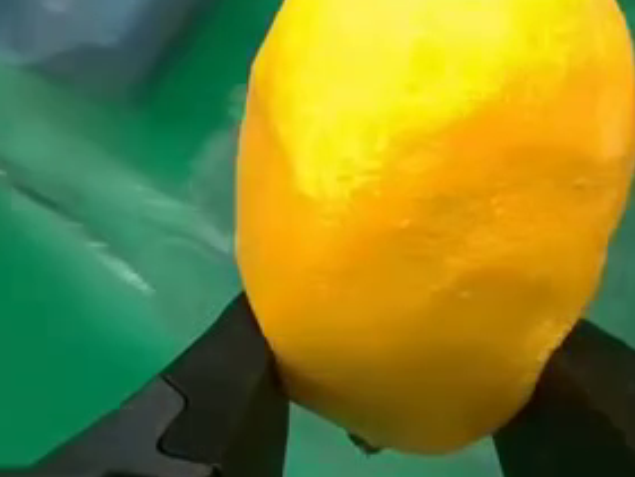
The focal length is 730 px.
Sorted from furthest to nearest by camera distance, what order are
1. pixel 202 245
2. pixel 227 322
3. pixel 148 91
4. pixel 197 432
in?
pixel 148 91
pixel 202 245
pixel 227 322
pixel 197 432

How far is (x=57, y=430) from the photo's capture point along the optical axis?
1.004 ft

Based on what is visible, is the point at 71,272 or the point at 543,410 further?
the point at 71,272

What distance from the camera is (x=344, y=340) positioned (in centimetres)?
7.8

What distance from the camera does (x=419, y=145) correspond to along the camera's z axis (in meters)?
0.068

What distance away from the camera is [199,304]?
11.62 inches

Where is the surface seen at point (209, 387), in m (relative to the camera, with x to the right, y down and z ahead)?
(-0.011, 0.014, 0.073)

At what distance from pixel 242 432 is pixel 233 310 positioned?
2.9 centimetres

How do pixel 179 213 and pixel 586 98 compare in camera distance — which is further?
pixel 179 213

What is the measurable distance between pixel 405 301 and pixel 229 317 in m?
0.027

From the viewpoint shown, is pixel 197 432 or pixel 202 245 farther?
pixel 202 245

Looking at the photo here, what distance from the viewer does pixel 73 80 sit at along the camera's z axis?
0.319 meters

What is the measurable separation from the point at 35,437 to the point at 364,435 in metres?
0.260

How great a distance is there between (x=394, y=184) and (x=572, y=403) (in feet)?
0.099

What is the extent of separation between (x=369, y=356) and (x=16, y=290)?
29.4cm

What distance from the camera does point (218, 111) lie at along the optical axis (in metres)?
0.318

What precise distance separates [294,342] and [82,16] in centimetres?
32.6

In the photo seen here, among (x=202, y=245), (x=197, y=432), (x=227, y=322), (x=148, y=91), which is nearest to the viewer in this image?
(x=197, y=432)

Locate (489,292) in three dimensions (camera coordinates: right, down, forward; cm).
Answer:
(1.7, 0.5, 7.4)

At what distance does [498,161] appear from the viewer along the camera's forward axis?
0.069 metres

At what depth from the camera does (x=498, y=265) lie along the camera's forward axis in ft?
0.237

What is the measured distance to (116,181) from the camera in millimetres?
330

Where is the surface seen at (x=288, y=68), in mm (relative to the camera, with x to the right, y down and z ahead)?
(-3, -18, 77)
